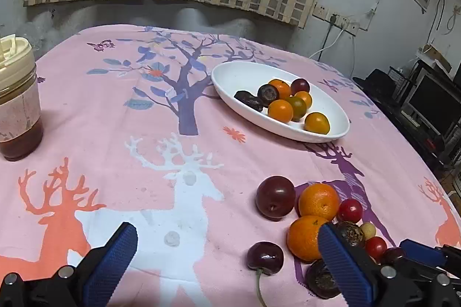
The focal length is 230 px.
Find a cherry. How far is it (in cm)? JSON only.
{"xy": [263, 256], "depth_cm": 15.8}
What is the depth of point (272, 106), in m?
0.308
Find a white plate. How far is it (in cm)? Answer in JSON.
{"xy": [234, 76], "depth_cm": 40.6}
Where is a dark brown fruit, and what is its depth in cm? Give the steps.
Position in the image: (276, 193)
Edge pixels: (271, 218), (279, 176)
Size in the image = √((279 - 271)² + (218 - 176)²) = 43 px
Real size ≈ 4.0 cm
Distance = focal length · real size / size in the image = 230 · 4.0 / 43 = 21.4 cm
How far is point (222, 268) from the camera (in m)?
0.163
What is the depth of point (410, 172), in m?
0.349
